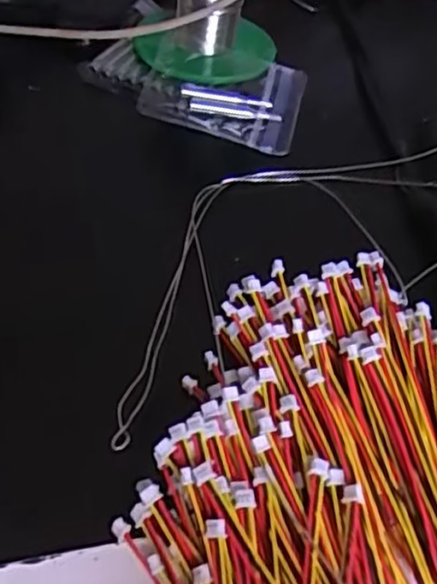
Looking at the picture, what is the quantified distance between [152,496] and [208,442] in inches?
0.82

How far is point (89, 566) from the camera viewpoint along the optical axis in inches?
7.57

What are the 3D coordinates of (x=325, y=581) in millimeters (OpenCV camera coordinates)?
(27, 73, 187)

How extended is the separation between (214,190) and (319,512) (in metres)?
0.129

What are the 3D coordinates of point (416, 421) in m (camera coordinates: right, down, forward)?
(0.058, 0.037, 0.208)

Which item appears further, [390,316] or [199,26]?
[199,26]

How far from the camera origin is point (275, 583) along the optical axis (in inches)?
7.12

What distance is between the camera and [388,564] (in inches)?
7.75

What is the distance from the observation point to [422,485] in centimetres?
20.1

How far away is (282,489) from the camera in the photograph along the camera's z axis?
7.80 inches

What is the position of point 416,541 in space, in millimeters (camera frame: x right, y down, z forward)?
(54, 67, 198)

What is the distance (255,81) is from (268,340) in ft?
0.449

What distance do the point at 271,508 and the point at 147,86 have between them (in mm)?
191

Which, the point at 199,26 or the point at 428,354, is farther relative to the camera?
the point at 199,26

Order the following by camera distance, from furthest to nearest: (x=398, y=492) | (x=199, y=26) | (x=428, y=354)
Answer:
(x=199, y=26), (x=428, y=354), (x=398, y=492)

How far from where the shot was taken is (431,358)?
22.2cm

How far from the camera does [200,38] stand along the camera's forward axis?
29.9 centimetres

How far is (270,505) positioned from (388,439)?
0.133 ft

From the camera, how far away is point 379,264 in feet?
0.773

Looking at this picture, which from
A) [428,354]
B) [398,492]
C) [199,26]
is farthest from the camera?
[199,26]

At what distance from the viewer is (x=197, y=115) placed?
29.0 cm

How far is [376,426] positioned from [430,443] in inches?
0.62
